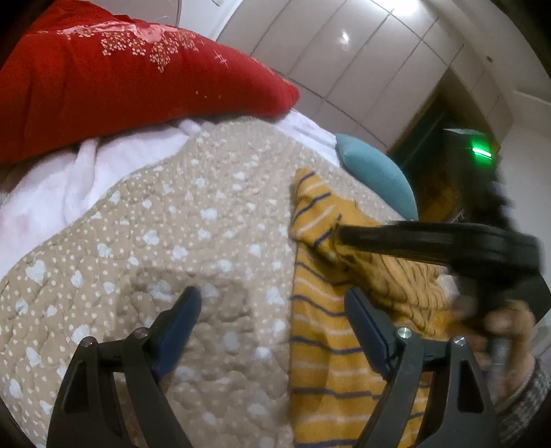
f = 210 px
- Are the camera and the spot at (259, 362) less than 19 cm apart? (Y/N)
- Y.
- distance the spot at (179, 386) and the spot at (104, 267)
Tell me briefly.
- Looks like 8.7 cm.
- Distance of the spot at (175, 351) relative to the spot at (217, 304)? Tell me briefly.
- 6.9 cm or so.
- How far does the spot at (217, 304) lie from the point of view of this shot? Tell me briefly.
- Close to 13.9 cm.
